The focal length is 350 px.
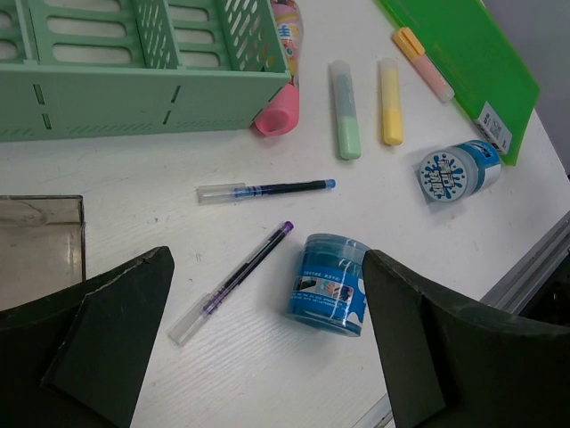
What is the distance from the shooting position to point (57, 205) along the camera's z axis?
250 millimetres

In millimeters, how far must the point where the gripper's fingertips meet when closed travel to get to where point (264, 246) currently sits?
163

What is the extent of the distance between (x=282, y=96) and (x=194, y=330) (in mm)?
211

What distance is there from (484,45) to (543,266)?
362mm

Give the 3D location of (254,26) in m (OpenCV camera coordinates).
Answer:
(-0.020, -0.158, 0.288)

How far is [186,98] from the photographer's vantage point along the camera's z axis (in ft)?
0.816

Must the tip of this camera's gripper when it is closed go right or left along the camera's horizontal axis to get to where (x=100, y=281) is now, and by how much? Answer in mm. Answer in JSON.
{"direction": "left", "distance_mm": 48}

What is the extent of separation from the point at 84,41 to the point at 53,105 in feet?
0.318

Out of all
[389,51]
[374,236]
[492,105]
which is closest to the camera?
[374,236]

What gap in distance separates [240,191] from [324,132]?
0.127 metres

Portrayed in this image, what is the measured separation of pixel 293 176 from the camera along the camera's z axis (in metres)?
0.348

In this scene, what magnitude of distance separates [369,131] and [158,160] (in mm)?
243

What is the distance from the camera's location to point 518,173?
0.539 meters

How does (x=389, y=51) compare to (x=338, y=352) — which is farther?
(x=389, y=51)

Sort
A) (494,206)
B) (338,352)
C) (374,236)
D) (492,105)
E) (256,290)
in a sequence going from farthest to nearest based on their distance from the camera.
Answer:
(492,105) > (494,206) > (374,236) > (338,352) > (256,290)

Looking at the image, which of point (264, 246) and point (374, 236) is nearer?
point (264, 246)

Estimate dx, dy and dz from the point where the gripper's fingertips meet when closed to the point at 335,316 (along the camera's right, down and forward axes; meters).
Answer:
(0.049, 0.059, 0.115)

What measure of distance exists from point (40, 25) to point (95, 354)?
11.25 inches

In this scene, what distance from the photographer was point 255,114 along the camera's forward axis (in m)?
0.308

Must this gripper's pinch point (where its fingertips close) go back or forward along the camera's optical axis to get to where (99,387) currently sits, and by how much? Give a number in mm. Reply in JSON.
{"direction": "back", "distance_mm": 55}

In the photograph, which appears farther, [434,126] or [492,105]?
[492,105]

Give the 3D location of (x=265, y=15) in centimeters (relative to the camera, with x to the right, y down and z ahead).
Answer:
(-1.0, -15.9, 27.3)

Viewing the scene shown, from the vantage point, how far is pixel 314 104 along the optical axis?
14.94 inches

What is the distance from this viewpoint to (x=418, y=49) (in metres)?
0.461

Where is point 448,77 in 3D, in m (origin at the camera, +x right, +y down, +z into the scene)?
(0.243, -0.200, 0.496)

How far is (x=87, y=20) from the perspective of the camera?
28.4cm

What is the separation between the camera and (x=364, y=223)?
1.236 feet
